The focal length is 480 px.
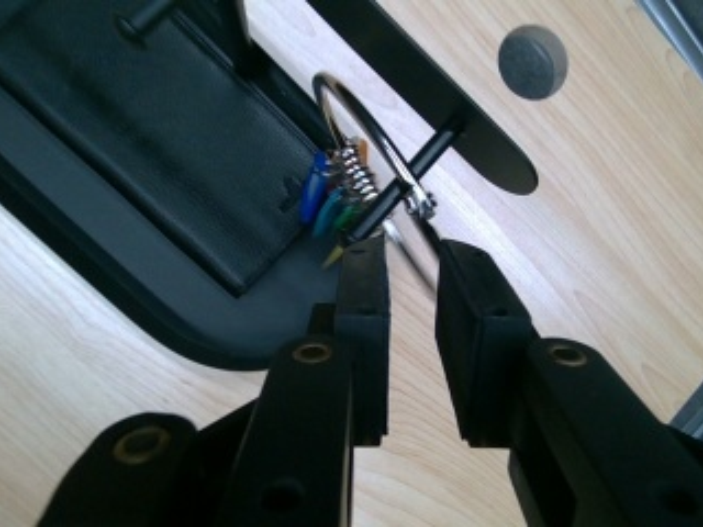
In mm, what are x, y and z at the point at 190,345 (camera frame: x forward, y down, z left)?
(292, 50, 97)

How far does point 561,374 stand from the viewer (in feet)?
0.214

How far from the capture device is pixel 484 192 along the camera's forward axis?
0.311m

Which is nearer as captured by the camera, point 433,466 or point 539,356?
point 539,356

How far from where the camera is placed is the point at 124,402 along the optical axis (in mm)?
290

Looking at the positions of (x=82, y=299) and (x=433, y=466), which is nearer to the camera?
(x=82, y=299)

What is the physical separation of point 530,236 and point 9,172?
0.317 meters

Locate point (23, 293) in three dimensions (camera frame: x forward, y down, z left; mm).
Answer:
(282, 17, 188)

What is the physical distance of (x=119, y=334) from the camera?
11.36 inches

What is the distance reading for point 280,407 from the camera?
6.1 cm

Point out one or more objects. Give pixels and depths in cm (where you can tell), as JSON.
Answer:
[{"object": "grey round cap", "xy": [532, 58], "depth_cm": 31.1}, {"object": "ring", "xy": [348, 104]}, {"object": "raised black block", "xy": [130, 113], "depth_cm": 28.3}, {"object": "black peg", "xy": [418, 165]}]

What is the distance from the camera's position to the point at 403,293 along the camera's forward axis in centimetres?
30.7

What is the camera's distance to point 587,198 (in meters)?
0.319

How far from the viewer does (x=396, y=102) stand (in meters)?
0.302

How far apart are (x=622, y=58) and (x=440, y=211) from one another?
168 millimetres

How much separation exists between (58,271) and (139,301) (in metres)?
0.048

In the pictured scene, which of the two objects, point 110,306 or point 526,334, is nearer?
point 526,334

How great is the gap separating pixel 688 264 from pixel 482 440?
334 millimetres
